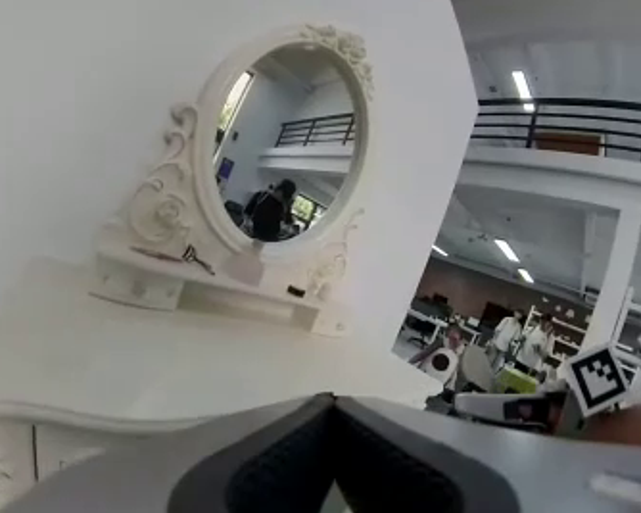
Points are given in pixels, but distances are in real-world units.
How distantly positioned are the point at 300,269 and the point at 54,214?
24.74 inches

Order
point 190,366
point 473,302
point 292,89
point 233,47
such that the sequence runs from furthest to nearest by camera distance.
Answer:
1. point 473,302
2. point 292,89
3. point 233,47
4. point 190,366

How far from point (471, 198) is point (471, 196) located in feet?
0.434

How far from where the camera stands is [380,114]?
88.9 cm

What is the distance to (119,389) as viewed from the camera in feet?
0.964

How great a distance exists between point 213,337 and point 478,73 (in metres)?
6.030

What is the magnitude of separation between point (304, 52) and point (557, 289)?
7167 mm

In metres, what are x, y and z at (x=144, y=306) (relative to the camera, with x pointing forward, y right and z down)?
(0.511, -0.341, 0.097)

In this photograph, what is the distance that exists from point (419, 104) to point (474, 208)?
3659mm

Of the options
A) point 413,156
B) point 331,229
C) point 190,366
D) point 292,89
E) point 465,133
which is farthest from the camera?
point 465,133

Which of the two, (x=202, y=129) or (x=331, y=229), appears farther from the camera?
(x=331, y=229)

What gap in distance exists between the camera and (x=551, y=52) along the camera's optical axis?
3.177 metres

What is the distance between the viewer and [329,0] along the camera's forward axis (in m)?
0.667

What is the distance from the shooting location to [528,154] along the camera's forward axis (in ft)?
8.179

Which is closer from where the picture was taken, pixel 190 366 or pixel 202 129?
pixel 190 366

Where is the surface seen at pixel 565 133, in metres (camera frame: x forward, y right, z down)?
(2.485, 2.690, -1.359)

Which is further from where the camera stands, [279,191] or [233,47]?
[279,191]

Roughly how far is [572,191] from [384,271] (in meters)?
2.430

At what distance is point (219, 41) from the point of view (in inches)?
21.92

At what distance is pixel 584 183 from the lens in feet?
6.832

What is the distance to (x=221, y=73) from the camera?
0.580 meters

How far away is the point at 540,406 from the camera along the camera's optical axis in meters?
0.258

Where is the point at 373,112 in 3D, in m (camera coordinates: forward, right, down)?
(0.860, 0.167, -0.460)
